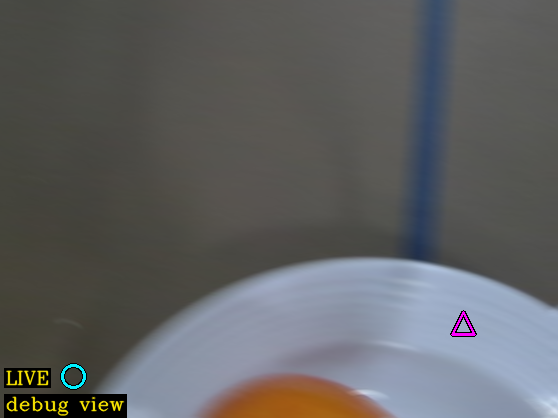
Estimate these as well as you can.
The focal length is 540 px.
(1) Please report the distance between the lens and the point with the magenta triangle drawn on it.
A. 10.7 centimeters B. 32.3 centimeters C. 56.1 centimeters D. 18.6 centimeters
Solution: D.
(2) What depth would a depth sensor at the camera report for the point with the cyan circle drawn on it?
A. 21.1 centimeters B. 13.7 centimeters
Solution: A.
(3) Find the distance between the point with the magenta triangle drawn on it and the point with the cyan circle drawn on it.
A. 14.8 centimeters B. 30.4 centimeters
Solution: A.
